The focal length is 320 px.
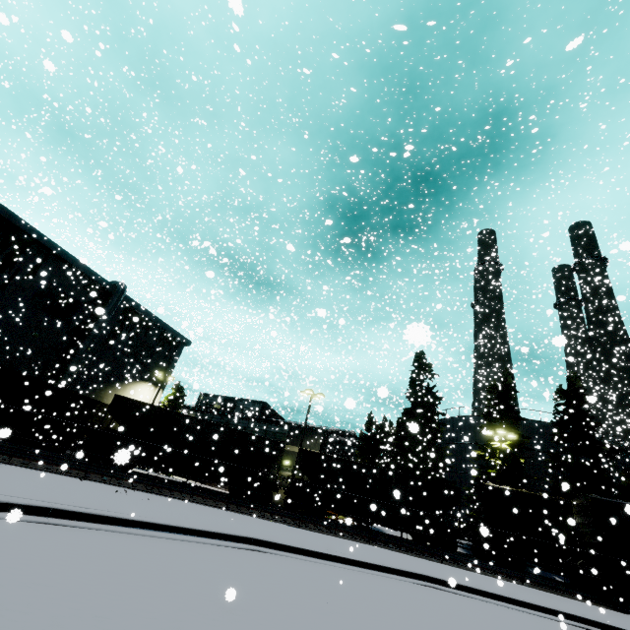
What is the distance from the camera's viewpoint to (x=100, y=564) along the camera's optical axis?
17.9 ft

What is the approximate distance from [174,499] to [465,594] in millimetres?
13107

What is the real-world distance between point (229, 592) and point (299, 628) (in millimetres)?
1253

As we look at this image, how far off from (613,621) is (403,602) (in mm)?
10368

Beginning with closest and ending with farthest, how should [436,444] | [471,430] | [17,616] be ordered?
[17,616], [471,430], [436,444]

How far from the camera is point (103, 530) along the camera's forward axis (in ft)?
24.6

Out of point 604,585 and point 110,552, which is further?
point 604,585

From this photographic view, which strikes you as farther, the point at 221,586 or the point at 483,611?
the point at 483,611

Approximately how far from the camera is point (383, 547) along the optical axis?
17422 millimetres

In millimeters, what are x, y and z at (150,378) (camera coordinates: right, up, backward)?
(-20136, -7754, -38469)

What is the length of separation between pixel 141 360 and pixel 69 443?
10374mm

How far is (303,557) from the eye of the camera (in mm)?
9969

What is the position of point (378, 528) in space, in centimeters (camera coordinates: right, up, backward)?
(610, -2048, -3027)

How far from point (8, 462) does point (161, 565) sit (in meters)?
12.5

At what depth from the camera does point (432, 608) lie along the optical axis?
8.19 metres

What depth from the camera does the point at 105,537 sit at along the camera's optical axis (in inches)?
277

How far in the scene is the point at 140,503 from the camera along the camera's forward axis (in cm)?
1087

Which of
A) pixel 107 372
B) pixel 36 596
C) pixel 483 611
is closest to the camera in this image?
pixel 36 596

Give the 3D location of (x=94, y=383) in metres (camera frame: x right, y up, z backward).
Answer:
(-22.70, -7.06, -32.50)

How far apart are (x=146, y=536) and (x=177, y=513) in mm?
3096

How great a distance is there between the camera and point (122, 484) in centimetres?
1553

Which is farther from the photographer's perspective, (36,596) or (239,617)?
(239,617)

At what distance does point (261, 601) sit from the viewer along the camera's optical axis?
564 centimetres
